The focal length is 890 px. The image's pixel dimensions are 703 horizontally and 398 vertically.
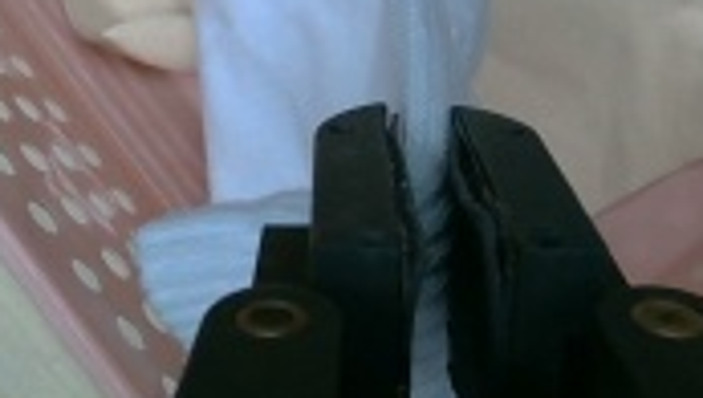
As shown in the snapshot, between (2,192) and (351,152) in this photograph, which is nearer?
(351,152)

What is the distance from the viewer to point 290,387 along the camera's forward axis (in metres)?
0.065

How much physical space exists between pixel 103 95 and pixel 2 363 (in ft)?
0.269

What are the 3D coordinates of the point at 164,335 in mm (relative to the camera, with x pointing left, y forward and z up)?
(40, 193, -29)

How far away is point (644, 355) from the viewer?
0.069m

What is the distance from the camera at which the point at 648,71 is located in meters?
0.232

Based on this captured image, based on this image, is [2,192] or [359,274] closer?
[359,274]

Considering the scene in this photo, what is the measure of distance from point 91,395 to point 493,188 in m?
0.194

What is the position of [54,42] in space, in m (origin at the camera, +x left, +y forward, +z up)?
(0.084, 0.245, 0.044)

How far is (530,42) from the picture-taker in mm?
235

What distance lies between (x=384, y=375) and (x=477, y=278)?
0.013m

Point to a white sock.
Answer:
(375, 22)

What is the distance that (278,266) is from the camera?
8.7cm

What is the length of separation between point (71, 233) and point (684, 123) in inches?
6.14

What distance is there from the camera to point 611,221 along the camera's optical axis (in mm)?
239

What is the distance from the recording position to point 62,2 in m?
0.242

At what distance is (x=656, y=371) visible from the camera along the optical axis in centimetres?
6.6
